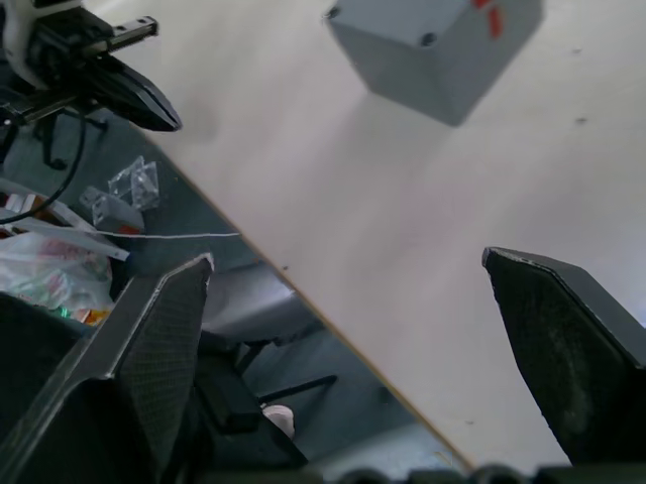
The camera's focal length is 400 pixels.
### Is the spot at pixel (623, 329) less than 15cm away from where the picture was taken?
yes

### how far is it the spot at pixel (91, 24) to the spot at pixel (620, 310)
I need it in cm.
31.6cm

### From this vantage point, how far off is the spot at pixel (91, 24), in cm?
25.5cm

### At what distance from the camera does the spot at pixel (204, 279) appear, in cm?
10.2cm

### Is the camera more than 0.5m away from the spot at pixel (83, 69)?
no

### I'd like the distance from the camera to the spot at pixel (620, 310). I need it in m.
0.069m

